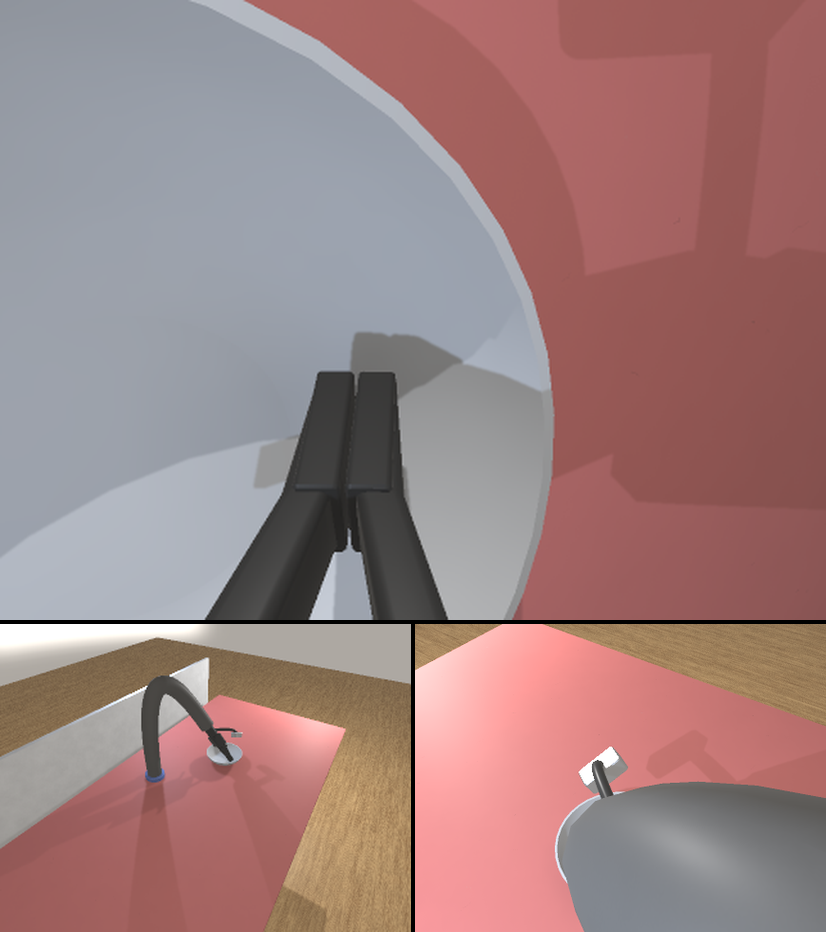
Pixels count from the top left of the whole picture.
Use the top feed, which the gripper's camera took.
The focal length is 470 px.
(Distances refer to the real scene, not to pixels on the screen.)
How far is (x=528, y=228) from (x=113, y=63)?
11.4 centimetres

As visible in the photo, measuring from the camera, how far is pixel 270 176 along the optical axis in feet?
0.297

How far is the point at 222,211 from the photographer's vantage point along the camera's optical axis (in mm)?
94

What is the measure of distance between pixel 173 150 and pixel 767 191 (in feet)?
0.784

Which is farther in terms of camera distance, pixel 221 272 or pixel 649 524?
pixel 649 524

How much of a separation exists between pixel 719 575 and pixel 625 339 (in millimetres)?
174

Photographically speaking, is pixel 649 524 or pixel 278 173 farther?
pixel 649 524

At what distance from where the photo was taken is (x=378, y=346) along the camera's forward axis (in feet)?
0.382

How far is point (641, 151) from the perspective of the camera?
167 mm

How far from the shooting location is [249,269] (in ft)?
0.340

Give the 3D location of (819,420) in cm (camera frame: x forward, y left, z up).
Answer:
(28.2, -24.4, -6.6)

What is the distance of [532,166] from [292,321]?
8.7 cm

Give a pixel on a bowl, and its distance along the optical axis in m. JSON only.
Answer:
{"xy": [213, 310], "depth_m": 0.104}

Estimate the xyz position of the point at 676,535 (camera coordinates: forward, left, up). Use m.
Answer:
(0.225, -0.126, -0.109)

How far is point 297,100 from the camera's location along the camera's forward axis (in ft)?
0.255

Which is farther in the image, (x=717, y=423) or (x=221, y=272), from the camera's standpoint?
(x=717, y=423)

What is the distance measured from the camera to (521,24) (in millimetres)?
134

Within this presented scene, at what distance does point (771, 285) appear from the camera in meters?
0.227
